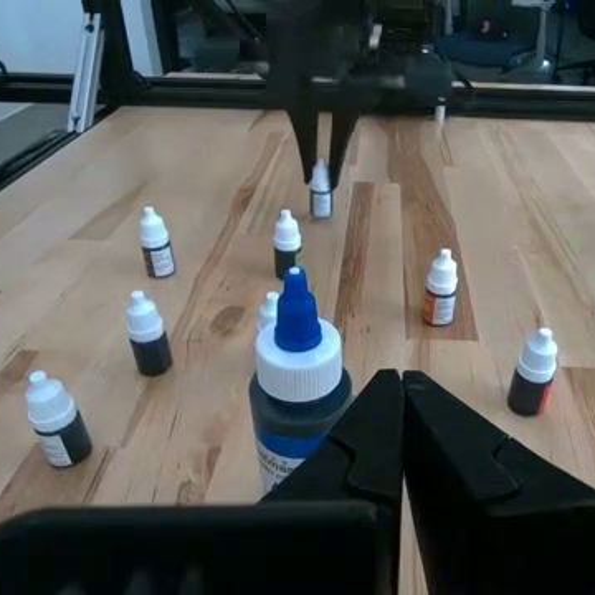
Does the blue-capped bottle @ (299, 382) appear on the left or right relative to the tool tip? Left
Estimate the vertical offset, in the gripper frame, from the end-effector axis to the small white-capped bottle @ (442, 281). Down 0.045 meters
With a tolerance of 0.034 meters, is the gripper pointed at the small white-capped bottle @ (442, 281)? No
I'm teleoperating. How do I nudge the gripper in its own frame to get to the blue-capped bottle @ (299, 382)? Left 0.027 meters, down 0.026 meters, forward 0.050 meters
